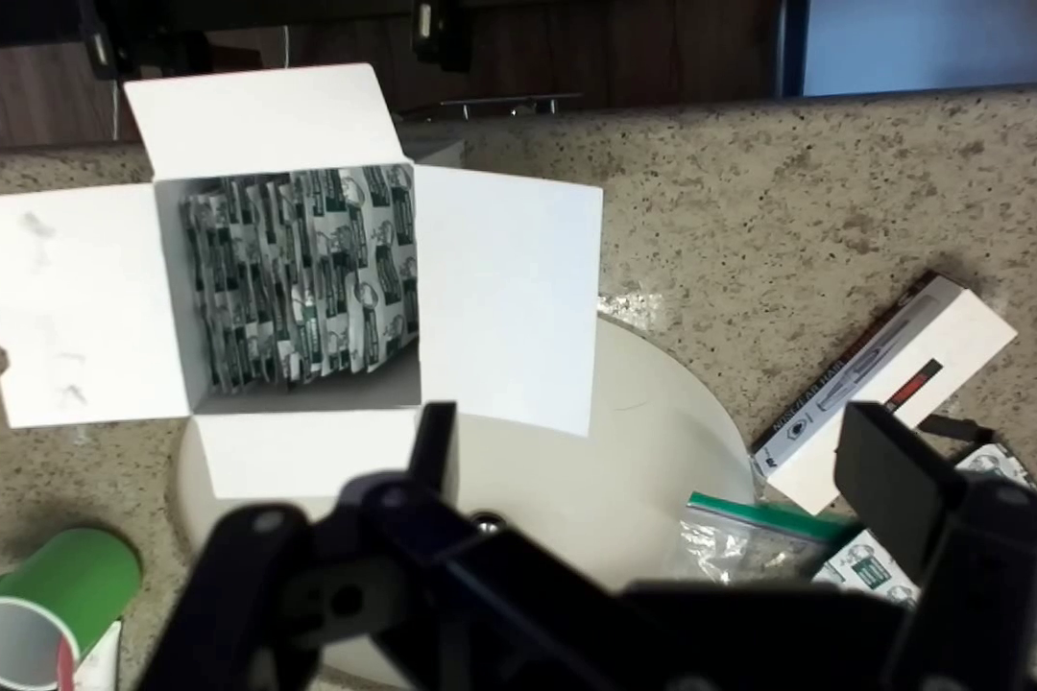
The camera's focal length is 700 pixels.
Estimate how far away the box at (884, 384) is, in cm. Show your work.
Physical size ≈ 15.5 cm
Edges: (775, 487), (978, 297)
Size in pixels = √((978 − 775)² + (487 − 297)²) = 278 px
Distance = focal length × physical size ÷ size in pixels = 700 × 15.5 ÷ 278 = 39.0 cm
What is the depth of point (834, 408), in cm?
41.4
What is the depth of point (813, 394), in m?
0.438
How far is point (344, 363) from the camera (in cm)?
31.0
